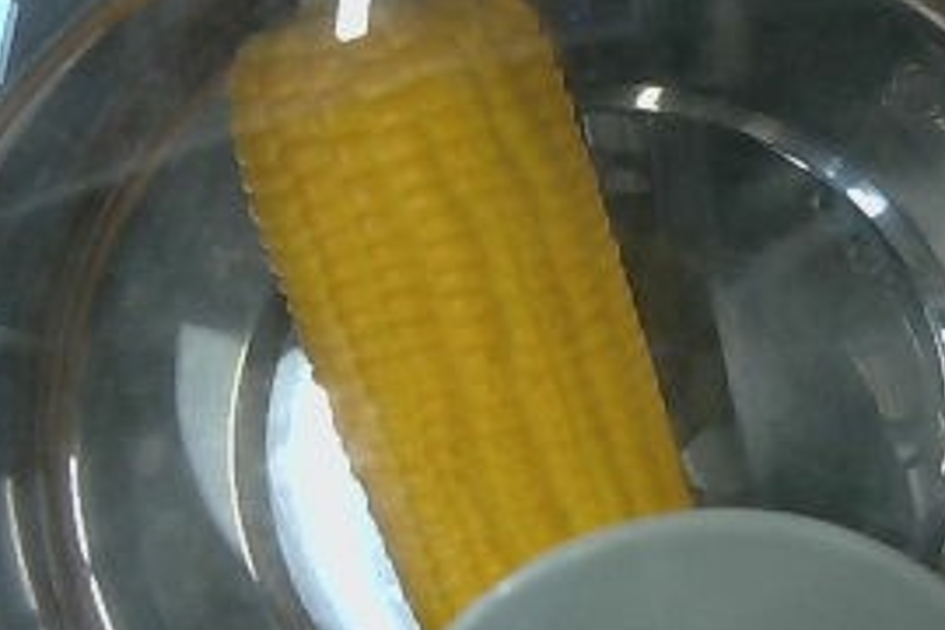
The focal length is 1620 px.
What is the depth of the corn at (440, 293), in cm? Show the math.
True size ≈ 4.9 cm
Endpoints: (303, 339), (612, 236)
Size in the image = √((612 - 303)² + (339 - 236)²) = 326 px
Distance from the camera = focal length · true size / size in the image = 1620 · 4.9 / 326 = 24.3 cm
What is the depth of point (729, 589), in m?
0.16
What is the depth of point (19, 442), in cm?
23.2
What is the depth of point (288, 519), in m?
0.28
